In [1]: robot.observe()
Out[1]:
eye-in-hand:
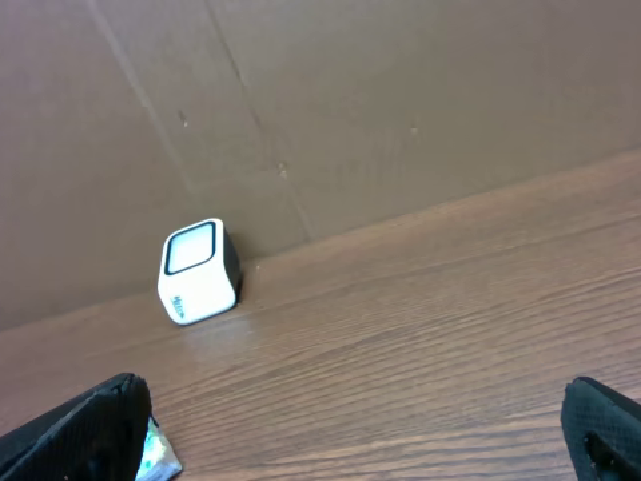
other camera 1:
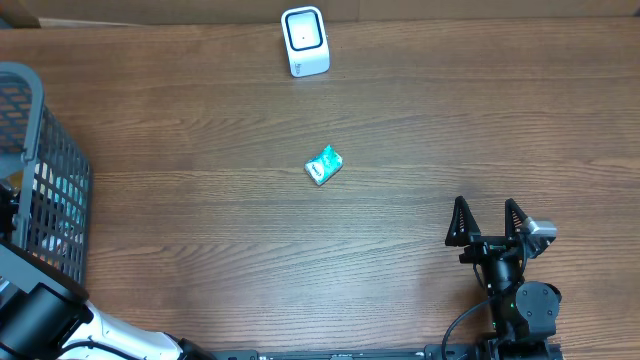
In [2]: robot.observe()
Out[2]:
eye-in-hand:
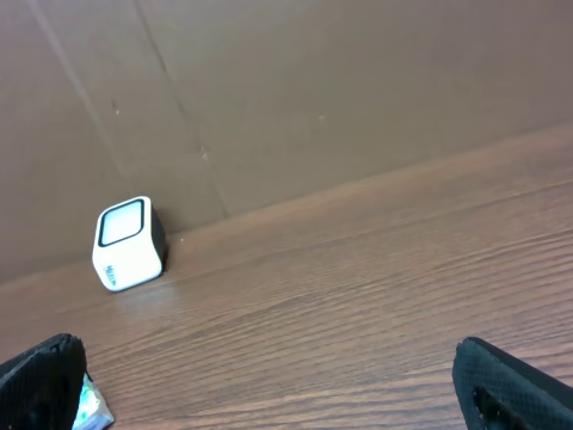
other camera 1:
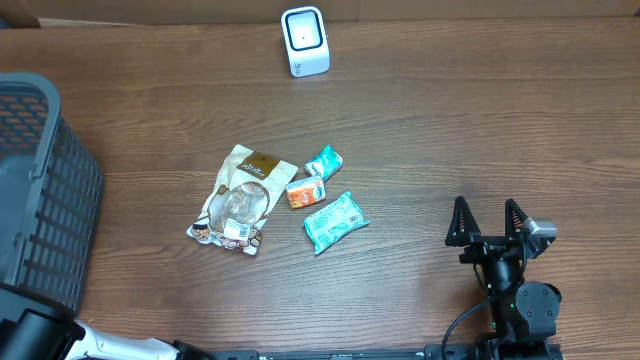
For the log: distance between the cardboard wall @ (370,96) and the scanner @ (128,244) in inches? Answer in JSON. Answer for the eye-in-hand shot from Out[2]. {"result_in": 15.7}
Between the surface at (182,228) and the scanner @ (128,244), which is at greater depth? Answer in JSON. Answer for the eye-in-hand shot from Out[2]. {"result": "surface at (182,228)"}
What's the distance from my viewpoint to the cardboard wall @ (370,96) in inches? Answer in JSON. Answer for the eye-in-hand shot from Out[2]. {"result_in": 22.0}
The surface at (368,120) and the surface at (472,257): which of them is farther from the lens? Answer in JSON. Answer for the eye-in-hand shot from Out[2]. {"result": "surface at (368,120)"}
